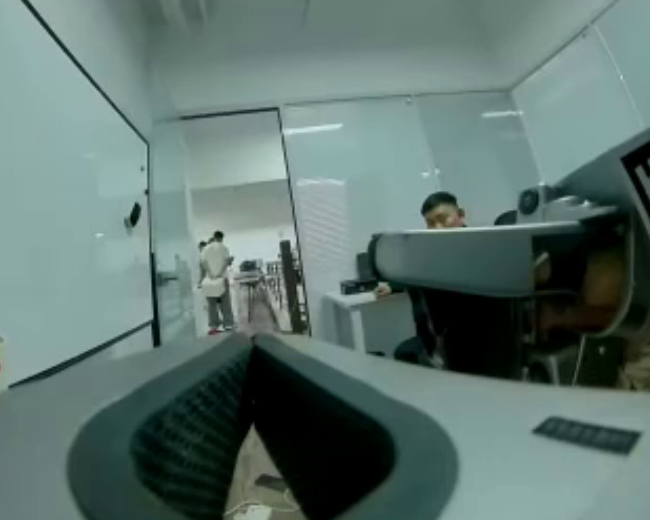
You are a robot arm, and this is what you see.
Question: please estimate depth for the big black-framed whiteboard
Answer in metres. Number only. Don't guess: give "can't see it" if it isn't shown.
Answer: 0.54

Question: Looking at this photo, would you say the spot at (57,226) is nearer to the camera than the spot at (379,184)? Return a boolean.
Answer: true

